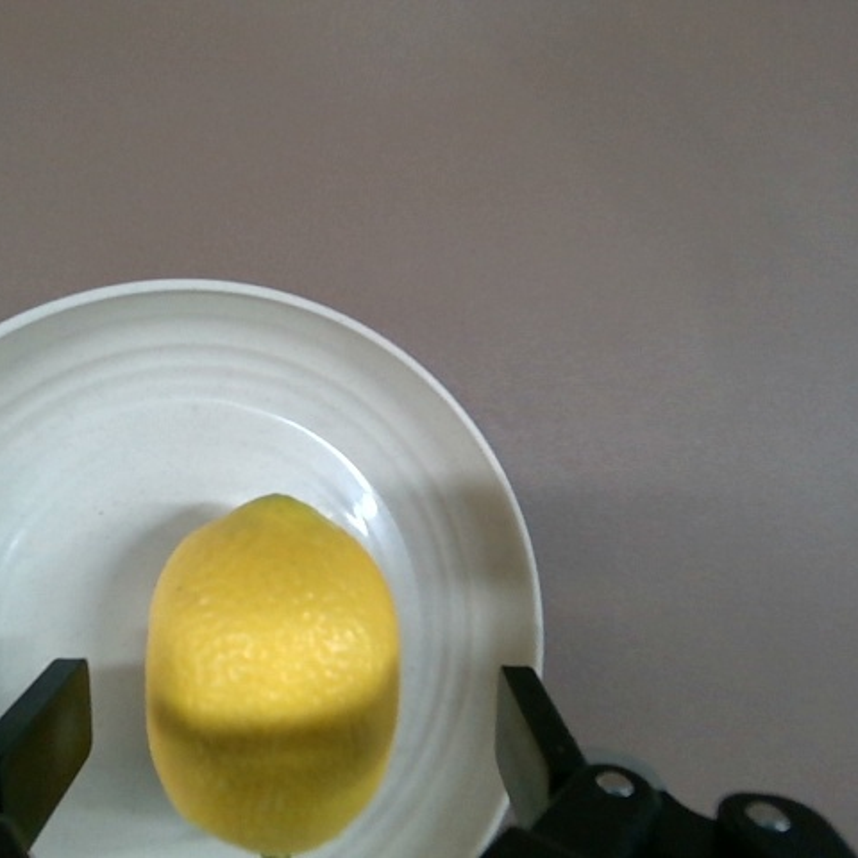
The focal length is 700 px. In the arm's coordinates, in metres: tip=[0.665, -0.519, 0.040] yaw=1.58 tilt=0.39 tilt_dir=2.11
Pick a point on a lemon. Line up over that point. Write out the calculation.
Lemon: at (274, 635)
Going straight down, the gripper lands at: (294, 698)
Gap right in the image ≈ -0.010 m
Gap up in the image ≈ 0.019 m
Image right, in the arm's axes = (cos(yaw), sin(yaw)) = (cos(1.58), sin(1.58)) = (-0.009, 1.000)
Image up, in the arm's axes = (-sin(yaw), cos(yaw)) = (-1.000, -0.009)
Move = gap right × image right + gap up × image up = -0.010 × (-0.009, 1.000) + 0.019 × (-1.000, -0.009) = (-0.019, -0.010) m
Target = tip + move = (0.665, -0.519) + (-0.019, -0.010) = (0.646, -0.529) m
Length of the move = √((-0.019)² + (-0.010)²) = 0.021 m
Lined up before the move (within 0.02 m)? 0.021 ≥ 0.02, so no
